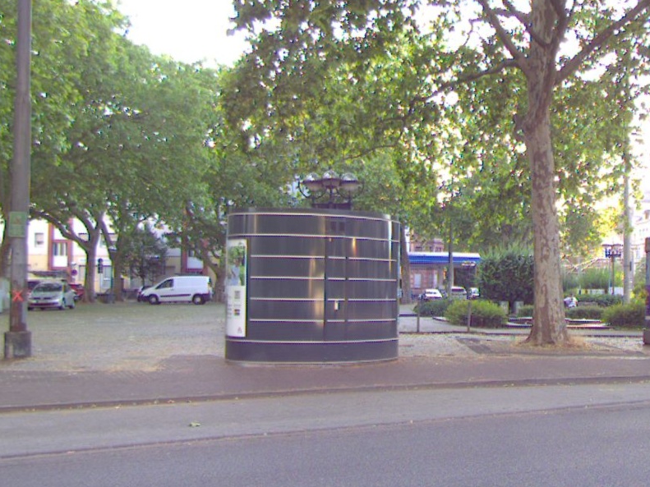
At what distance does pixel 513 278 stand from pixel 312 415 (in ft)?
98.1

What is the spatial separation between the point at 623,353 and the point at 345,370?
6.38m

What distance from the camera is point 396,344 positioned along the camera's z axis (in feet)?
58.7

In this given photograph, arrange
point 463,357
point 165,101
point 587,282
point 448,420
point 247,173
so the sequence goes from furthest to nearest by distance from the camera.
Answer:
1. point 247,173
2. point 587,282
3. point 165,101
4. point 463,357
5. point 448,420

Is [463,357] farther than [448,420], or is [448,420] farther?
[463,357]

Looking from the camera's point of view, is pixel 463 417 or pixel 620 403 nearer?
pixel 463 417

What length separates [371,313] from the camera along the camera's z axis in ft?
50.1

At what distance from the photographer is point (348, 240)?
14972 millimetres

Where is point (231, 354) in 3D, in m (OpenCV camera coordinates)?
(-1.65, 1.93, 14.86)

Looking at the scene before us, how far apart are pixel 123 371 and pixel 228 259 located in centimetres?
289

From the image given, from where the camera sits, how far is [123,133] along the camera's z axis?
47.4 meters

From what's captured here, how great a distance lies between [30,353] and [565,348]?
10797 millimetres

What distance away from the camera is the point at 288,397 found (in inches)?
454

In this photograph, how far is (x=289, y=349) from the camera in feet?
47.8

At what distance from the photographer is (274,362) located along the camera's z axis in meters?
14.4

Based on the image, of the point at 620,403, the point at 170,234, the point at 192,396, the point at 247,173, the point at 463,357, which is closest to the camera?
the point at 620,403

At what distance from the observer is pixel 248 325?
14731 mm

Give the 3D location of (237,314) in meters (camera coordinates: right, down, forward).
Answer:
(-1.53, 1.24, 14.84)

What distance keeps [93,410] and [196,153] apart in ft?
113

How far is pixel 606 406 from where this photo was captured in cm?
1033

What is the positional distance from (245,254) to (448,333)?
797 centimetres

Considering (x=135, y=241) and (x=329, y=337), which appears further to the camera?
(x=135, y=241)

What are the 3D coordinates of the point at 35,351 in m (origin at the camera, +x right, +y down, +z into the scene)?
(-5.39, 1.97, 16.09)
